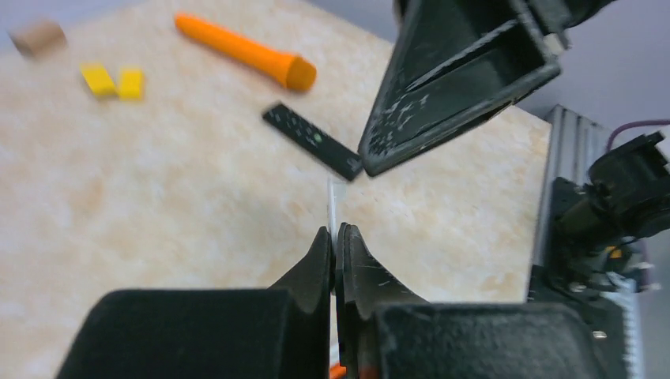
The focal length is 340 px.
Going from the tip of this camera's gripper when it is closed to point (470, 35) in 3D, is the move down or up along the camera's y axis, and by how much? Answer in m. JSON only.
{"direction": "up", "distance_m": 0.085}

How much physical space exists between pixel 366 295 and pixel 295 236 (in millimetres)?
291

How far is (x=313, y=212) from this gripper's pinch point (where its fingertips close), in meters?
0.242

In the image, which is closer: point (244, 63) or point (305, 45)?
point (244, 63)

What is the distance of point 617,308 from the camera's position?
397 millimetres

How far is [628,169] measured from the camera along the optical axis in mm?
347

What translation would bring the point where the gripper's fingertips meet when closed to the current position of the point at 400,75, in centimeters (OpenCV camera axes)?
(2.7, -7.1, 0.4)

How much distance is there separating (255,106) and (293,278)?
1.355ft

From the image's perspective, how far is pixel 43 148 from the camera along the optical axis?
14.19 inches

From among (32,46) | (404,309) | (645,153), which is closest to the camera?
(404,309)

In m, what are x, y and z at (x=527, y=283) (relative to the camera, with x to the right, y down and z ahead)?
(0.220, 0.110, 0.400)

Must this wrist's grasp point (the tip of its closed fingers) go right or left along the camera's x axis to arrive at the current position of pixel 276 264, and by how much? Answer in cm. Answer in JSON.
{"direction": "left", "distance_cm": 6.5}

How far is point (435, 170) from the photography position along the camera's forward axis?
47.4 cm

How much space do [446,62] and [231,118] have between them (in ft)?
1.169

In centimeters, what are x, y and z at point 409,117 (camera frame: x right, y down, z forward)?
(3.1, -3.3, 15.4)

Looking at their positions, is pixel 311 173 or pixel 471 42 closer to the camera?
pixel 471 42

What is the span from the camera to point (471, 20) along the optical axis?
14.6 centimetres

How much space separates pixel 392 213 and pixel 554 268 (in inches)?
8.08

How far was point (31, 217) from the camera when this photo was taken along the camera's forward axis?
315 millimetres

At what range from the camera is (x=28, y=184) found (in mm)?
333

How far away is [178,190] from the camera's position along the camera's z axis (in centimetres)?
36.7

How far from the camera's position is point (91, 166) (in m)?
0.359

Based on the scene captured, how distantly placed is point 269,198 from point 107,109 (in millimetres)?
230

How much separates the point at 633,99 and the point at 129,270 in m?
0.788

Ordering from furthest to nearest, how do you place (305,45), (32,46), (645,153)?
(305,45)
(32,46)
(645,153)

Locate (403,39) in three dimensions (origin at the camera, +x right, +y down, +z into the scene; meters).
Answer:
(0.028, -0.066, 0.150)

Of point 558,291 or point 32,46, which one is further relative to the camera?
point 32,46
